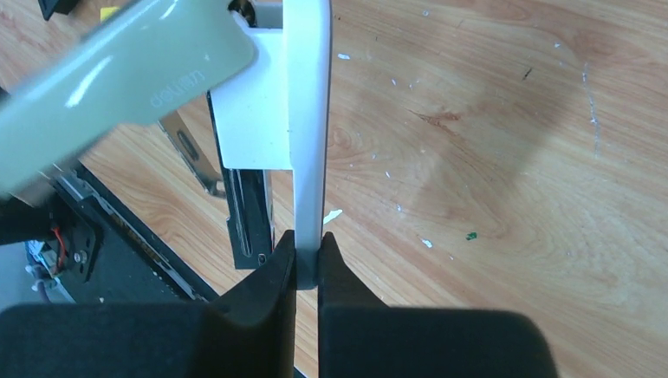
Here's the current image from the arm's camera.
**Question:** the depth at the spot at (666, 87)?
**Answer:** The z-distance from the camera to the spot at (666, 87) is 162 mm.

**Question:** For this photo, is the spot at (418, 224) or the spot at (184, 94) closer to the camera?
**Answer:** Weighing the spot at (418, 224) against the spot at (184, 94) for camera distance, the nearer is the spot at (184, 94).

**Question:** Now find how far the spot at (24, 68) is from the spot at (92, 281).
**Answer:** The actual distance between the spot at (92, 281) and the spot at (24, 68) is close to 275 mm.

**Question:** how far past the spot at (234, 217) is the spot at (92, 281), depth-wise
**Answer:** Depth-wise, the spot at (92, 281) exceeds the spot at (234, 217) by 277 mm.

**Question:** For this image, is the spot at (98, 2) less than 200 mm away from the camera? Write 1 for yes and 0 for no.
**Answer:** 0

